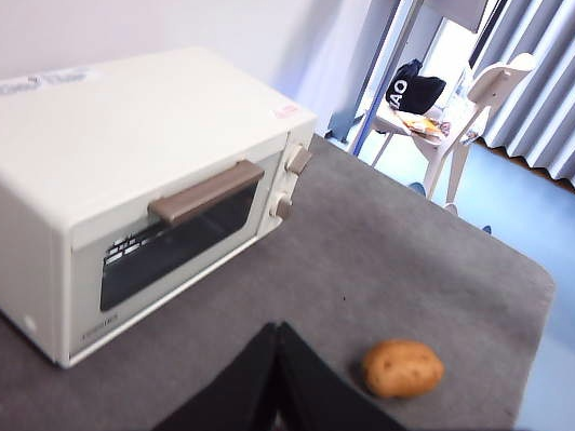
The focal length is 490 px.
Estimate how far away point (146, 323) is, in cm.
55.4
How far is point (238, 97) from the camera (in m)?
0.576
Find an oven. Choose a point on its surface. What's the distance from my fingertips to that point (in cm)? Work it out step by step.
Where the fingertips would meet: pixel (280, 358), depth ≈ 12.3 cm
Oven: pixel (107, 187), depth ≈ 39.3 cm
Forward = object depth - fingertip depth = 39.3 - 12.3 = 27.0 cm
Right of the fingertips ≈ -13.6 cm
Down from the fingertips ≈ -7.2 cm
Straight-line distance = √(forward² + right² + down²) = √(27.0² + (-13.6)² + (-7.2)²) = 31.1 cm
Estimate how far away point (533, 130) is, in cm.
303.2
